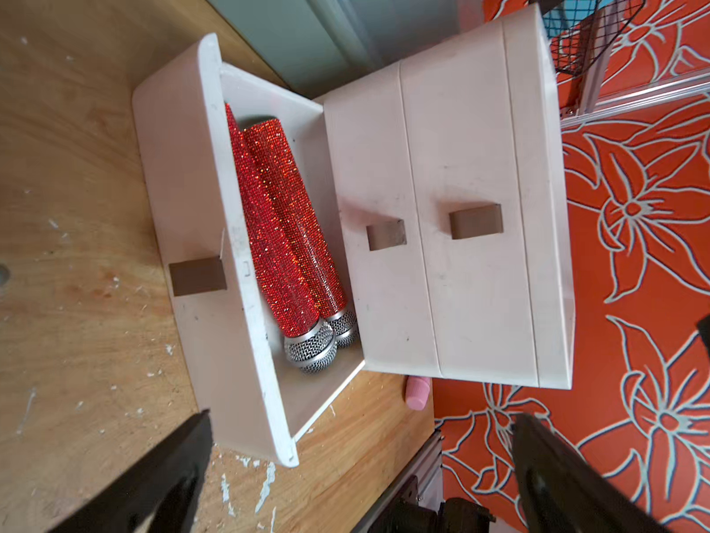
Is the spot at 308,63 further away from the camera than the spot at 153,305? Answer yes or no.
yes
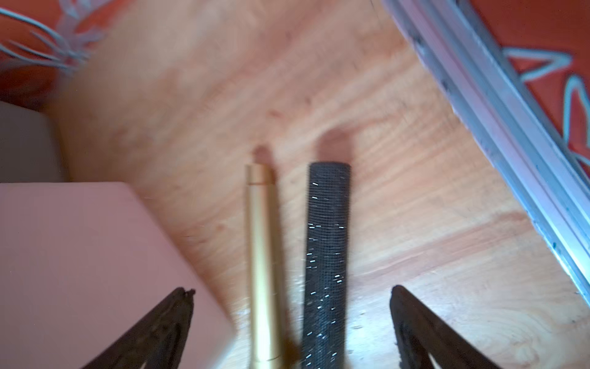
Is the spot at 438,126 further away from the camera than the spot at 249,68? Answer yes or no.
no
